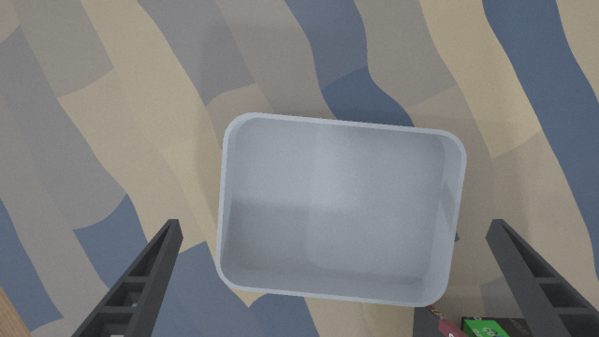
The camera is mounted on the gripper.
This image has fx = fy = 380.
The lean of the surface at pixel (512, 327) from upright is 0°.
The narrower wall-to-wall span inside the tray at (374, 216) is 3.0 inches.
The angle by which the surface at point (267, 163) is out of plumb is 90°.
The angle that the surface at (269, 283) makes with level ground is 90°.
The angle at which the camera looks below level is 82°.
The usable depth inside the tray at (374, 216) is 0.8 inches.
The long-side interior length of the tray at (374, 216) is 4.0 inches.
